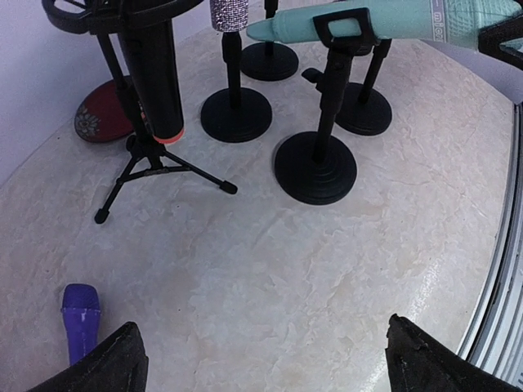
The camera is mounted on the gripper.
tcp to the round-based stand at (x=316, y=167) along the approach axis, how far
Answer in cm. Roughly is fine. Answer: 29 cm
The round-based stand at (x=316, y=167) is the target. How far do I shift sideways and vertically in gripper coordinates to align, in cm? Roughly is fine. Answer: Right 7 cm, down 4 cm
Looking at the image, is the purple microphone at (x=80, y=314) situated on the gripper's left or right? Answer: Left
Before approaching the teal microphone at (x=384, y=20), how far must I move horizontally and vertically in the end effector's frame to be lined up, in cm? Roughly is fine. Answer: Right 9 cm, up 13 cm
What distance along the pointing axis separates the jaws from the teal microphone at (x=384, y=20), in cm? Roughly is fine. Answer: 14 cm
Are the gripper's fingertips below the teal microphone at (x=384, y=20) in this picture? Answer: Yes
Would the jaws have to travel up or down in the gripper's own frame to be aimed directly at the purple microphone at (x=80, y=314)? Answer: Down
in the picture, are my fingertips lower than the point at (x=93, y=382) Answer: No
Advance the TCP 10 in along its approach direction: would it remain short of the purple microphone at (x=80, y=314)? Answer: No
